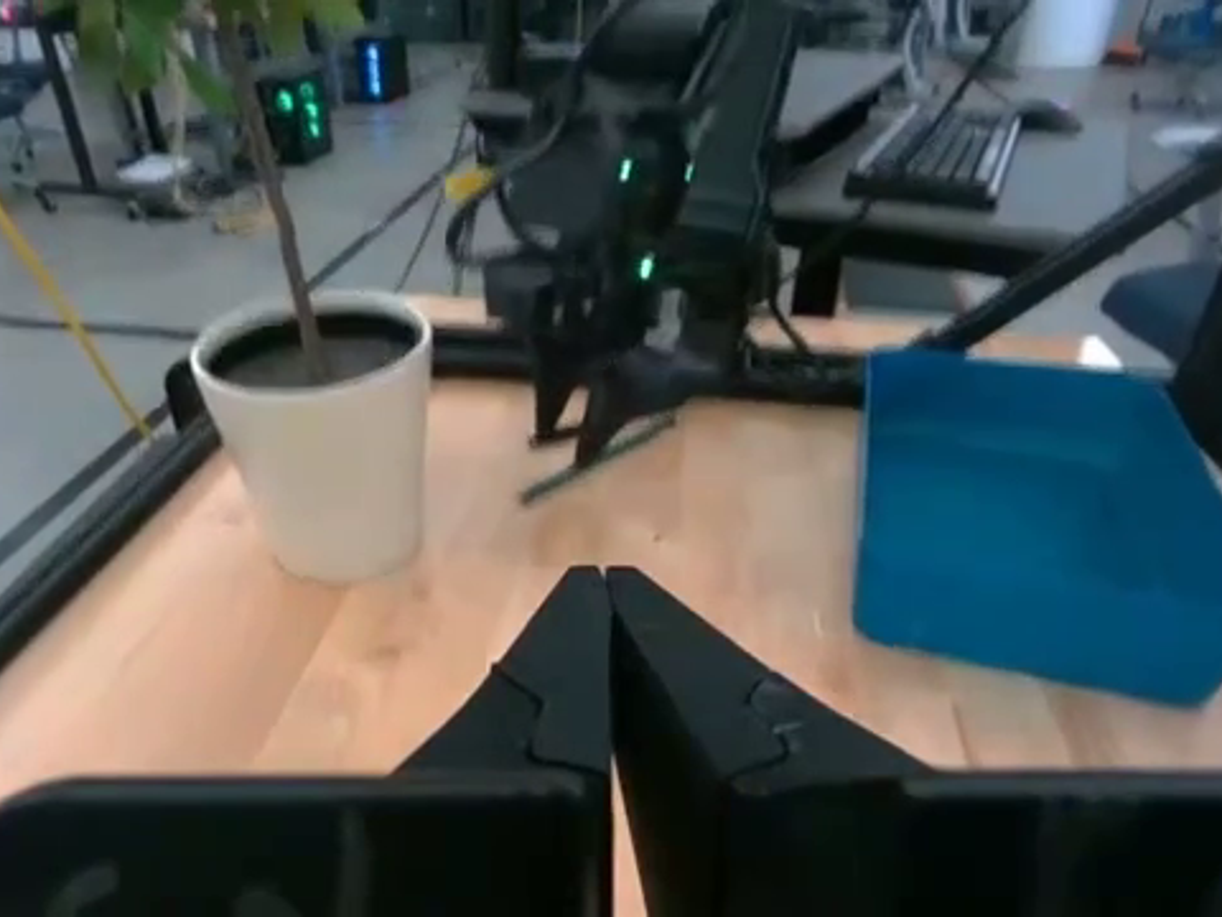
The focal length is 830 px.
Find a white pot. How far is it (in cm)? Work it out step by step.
Location: (327, 444)
Edges: (235, 461), (426, 416)
Size in pixels = sqrt((426 - 235)^2 + (461 - 416)^2) = 196 px
Physical size ≈ 10.5 cm
Distance = focal length * physical size / size in pixels = 830 * 10.5 / 196 = 44.5 cm
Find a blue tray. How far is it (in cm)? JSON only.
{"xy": [981, 497], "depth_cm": 55.7}
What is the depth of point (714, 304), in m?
0.649
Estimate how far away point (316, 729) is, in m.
0.401
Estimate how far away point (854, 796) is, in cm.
4.1
